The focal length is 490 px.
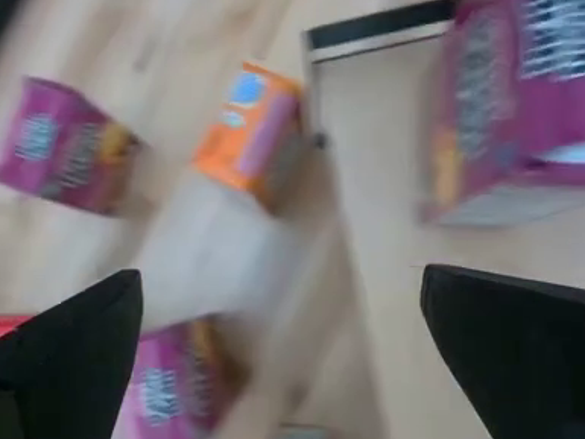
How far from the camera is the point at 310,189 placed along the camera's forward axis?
40.6 centimetres

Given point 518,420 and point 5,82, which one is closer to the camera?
point 518,420

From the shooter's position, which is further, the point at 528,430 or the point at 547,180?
the point at 547,180

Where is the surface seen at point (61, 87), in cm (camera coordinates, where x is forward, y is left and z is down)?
(30.5, 15.2, -8.7)

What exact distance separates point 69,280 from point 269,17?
0.290 meters

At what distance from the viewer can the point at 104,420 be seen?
0.084 metres

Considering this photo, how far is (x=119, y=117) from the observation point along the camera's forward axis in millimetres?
426

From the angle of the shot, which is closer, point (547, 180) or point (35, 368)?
point (35, 368)

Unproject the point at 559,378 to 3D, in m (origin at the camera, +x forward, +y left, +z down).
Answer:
(0.073, -0.036, 0.022)

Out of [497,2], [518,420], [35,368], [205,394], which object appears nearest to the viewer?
[35,368]

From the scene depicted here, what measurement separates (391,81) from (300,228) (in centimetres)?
16.8

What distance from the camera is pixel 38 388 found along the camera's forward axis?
0.062 metres

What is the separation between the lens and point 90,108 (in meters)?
0.324

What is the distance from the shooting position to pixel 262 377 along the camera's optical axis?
388 mm

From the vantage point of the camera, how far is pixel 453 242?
24.6 cm

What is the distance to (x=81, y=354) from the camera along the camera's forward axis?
74 millimetres

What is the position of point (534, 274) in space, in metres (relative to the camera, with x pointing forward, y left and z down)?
(0.242, -0.111, 0.025)

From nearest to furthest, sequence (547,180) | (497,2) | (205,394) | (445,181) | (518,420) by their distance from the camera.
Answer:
1. (518,420)
2. (547,180)
3. (497,2)
4. (445,181)
5. (205,394)

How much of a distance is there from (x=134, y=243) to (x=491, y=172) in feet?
1.054

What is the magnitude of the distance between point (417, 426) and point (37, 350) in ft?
0.686

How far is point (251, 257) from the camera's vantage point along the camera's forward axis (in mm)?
401

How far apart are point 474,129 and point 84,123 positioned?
0.254 metres

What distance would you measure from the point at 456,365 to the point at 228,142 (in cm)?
21.0
